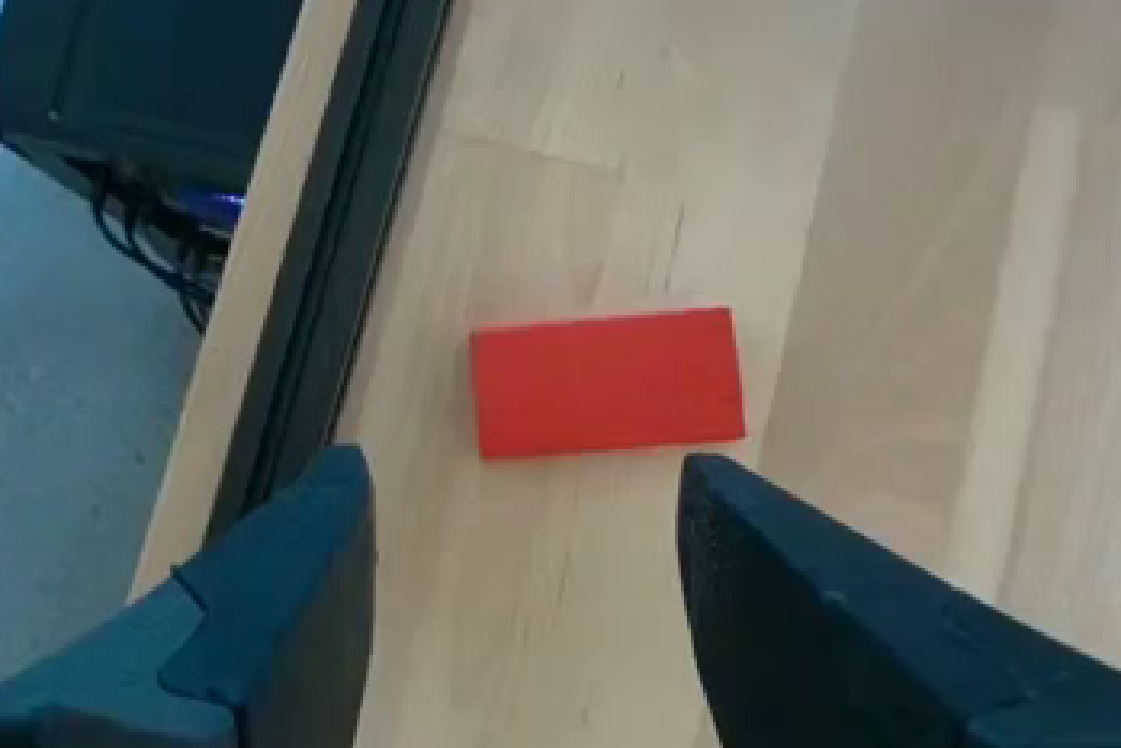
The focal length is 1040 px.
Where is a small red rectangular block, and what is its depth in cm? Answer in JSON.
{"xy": [615, 383], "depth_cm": 23.7}
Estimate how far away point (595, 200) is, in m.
0.257
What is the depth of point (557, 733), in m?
0.239
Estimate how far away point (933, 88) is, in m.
0.258
